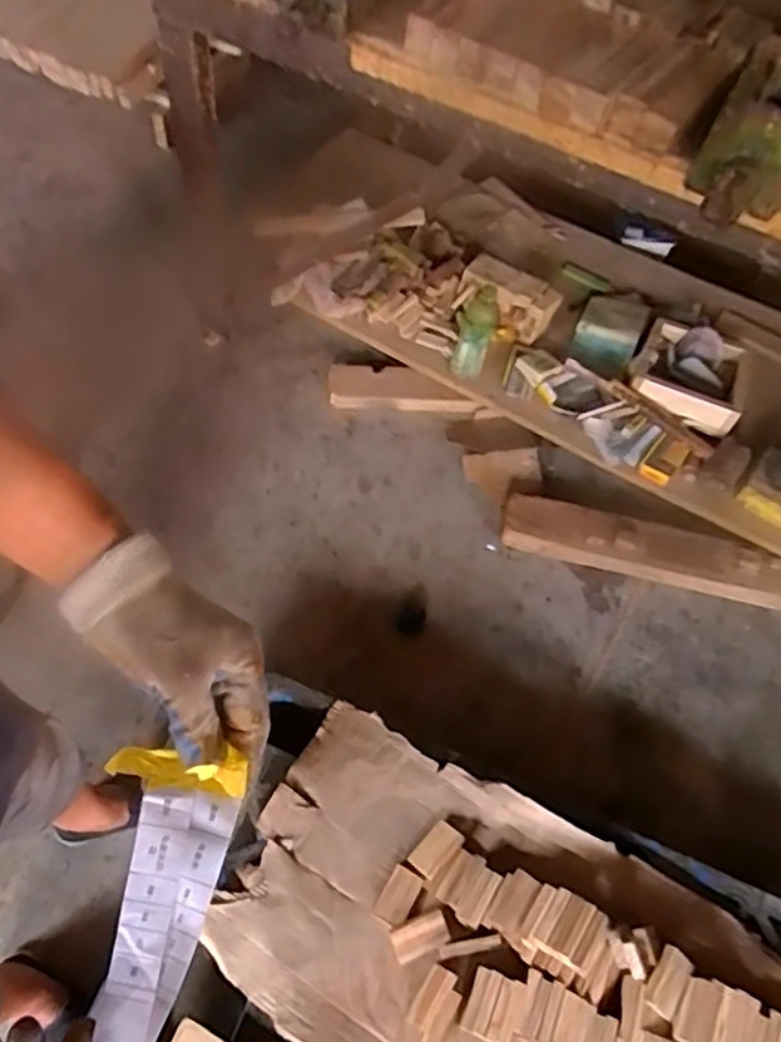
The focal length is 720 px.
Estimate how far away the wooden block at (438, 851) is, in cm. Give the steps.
Opposite edges: (455, 828), (415, 872)
Physical span ≈ 9.1 cm
Span in pixels = √((455 − 415)² + (872 − 828)²) = 59 px
Distance = focal length × physical span ÷ span in pixels = 720 × 9.1 ÷ 59 = 111.1 cm
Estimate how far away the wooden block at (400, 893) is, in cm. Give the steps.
Opposite edges: (413, 872), (383, 923)
Physical span ≈ 8.8 cm
Span in pixels = √((413 − 383)² + (923 − 872)²) = 59 px
Distance = focal length × physical span ÷ span in pixels = 720 × 8.8 ÷ 59 = 107.4 cm
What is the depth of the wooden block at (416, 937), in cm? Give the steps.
Opposite edges: (393, 949), (447, 924)
Physical span ≈ 8.6 cm
Span in pixels = √((447 − 393)² + (949 − 924)²) = 60 px
Distance = focal length × physical span ÷ span in pixels = 720 × 8.6 ÷ 60 = 103.2 cm
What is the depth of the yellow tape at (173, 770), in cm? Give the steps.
Opposite edges: (105, 764), (248, 777)
Physical span ≈ 8.6 cm
Span in pixels = √((248 − 105)² + (777 − 764)²) = 144 px
Distance = focal length × physical span ÷ span in pixels = 720 × 8.6 ÷ 144 = 43.0 cm
